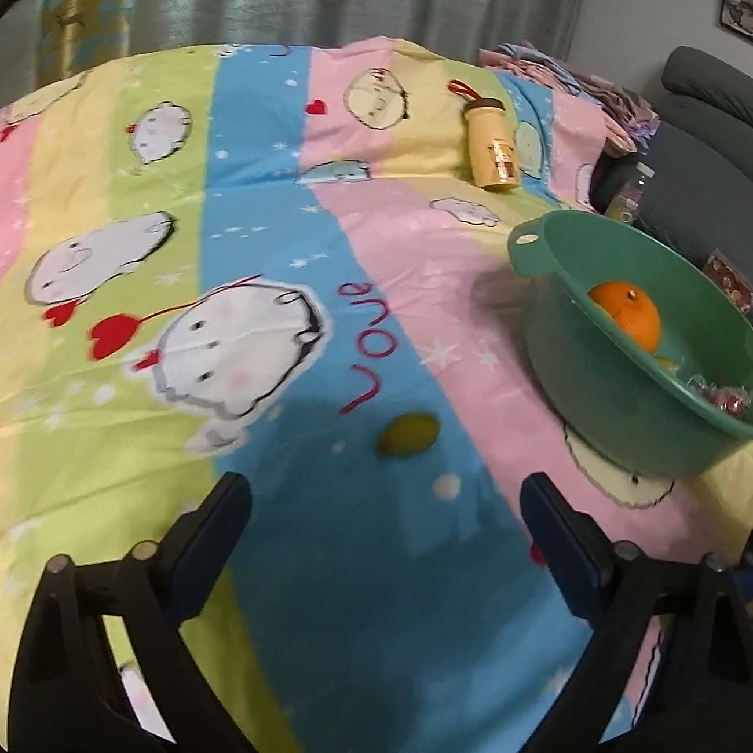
(1) Across, is the small green mango bigger than 1 centimetre?
[1] No [2] Yes
Solution: [2] Yes
(2) How far is the small green mango at (413,432) located from the green bowl at (638,414)?
[1] 10 centimetres [2] 20 centimetres
Solution: [1] 10 centimetres
(3) I'd like the distance from the camera to the green bowl.
[1] 41 centimetres [2] 19 centimetres [3] 28 centimetres [4] 13 centimetres
Solution: [4] 13 centimetres
